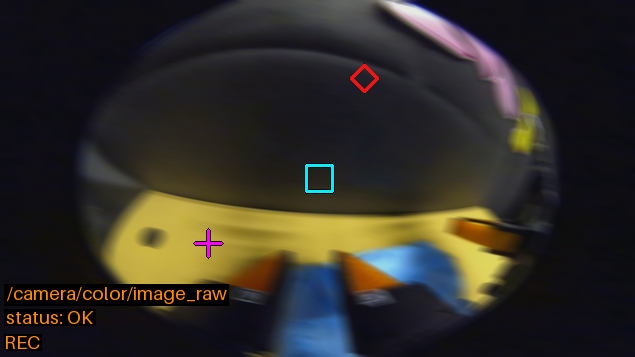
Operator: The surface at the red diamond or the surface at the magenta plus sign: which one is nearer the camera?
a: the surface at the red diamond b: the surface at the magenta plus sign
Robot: a
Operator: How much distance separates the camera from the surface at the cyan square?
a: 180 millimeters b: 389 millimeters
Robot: a
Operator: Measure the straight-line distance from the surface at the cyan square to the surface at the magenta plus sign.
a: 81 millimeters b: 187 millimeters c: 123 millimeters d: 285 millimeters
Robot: b
